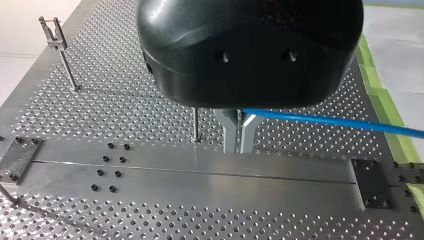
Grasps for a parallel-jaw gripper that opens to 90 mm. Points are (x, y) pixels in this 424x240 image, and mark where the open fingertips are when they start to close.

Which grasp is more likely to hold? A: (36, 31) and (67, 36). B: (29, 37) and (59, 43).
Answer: A

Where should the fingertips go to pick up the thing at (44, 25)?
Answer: [[36, 31], [71, 32]]

